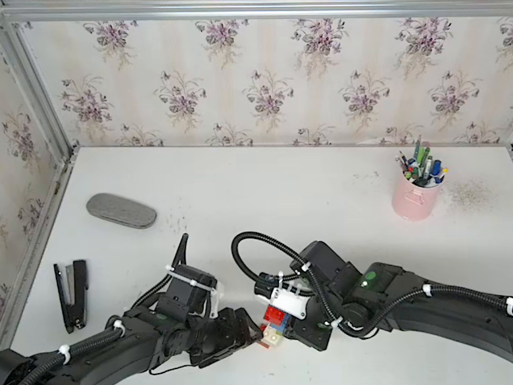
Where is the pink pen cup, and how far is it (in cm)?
(412, 201), 102.4 cm
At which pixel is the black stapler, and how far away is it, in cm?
(73, 287), 94.4 cm
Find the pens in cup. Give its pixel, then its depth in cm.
(421, 170), 105.8 cm
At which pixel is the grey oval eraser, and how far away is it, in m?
(120, 209), 1.047 m
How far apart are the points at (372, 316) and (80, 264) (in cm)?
63.9
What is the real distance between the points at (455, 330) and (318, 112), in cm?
75.0
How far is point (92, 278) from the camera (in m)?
0.991
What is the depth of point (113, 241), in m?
1.046
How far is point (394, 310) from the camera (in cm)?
57.7
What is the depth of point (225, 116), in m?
1.198
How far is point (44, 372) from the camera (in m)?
0.466
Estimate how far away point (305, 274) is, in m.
0.678
